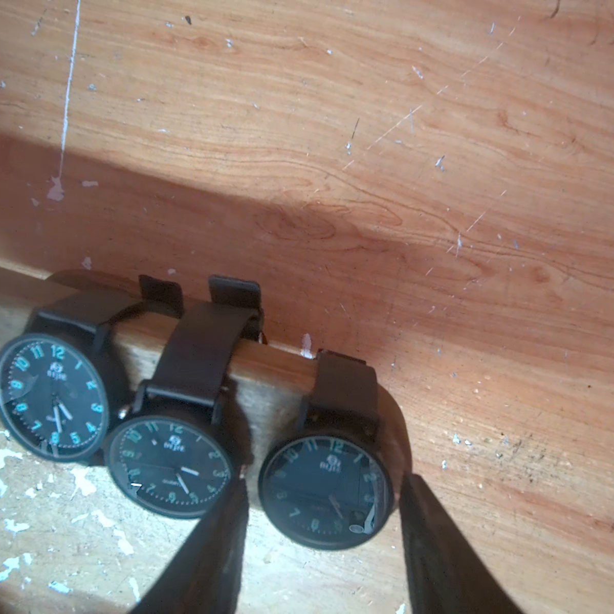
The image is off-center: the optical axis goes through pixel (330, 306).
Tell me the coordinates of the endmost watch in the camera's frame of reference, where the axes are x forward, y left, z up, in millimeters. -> (100, 0, -52)
